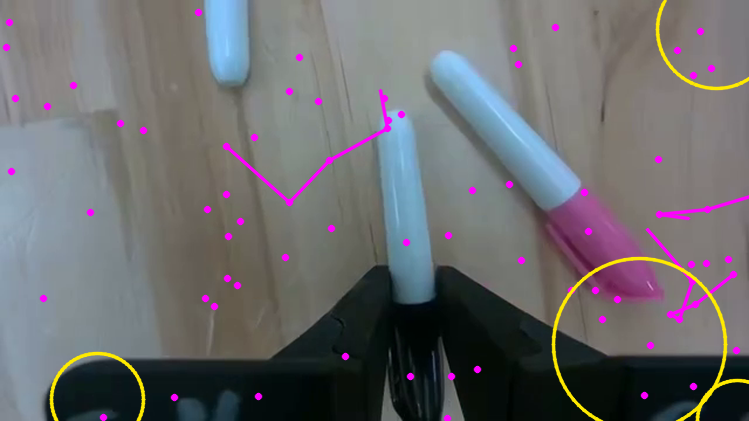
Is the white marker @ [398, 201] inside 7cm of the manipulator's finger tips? Yes.
